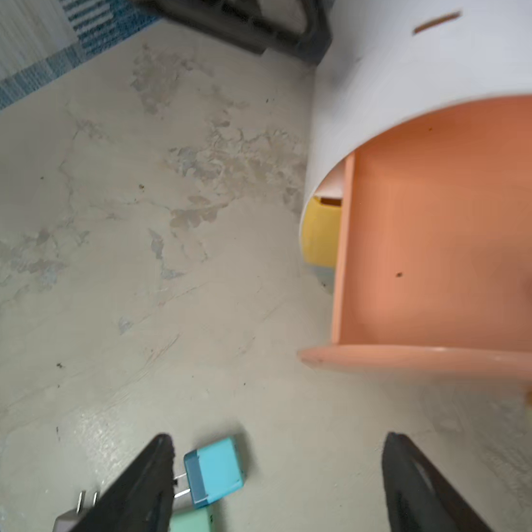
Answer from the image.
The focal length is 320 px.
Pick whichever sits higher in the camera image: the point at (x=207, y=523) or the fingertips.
the fingertips
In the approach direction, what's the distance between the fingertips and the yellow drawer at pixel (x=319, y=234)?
about 15.8 cm
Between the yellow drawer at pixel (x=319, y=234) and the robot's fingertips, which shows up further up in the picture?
the yellow drawer at pixel (x=319, y=234)
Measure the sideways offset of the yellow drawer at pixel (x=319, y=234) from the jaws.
right 2.6 cm
